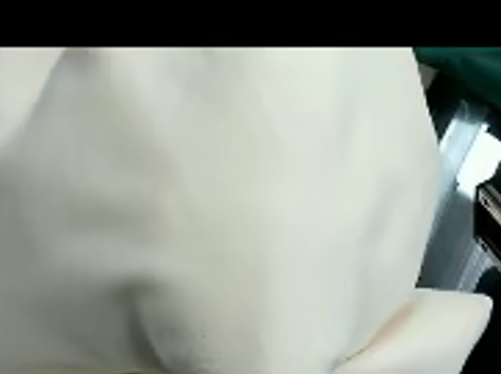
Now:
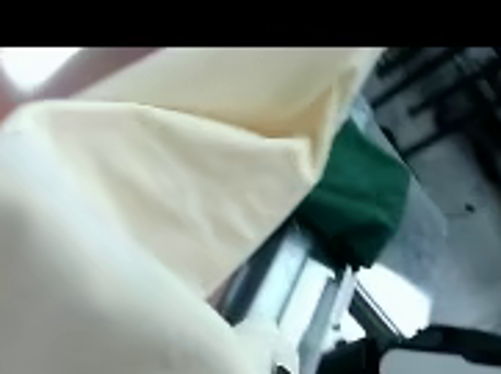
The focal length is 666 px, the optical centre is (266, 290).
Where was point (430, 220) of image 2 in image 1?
out of view
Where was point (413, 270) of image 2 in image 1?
out of view
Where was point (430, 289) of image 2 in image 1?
out of view
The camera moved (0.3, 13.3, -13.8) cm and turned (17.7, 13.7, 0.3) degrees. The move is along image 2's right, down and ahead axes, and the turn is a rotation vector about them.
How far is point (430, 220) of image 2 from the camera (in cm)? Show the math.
In image 1: out of view, so can't triangulate
Estimated depth ≈ 111.9 cm
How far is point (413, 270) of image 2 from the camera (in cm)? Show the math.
In image 1: out of view, so can't triangulate
Estimated depth ≈ 102.6 cm
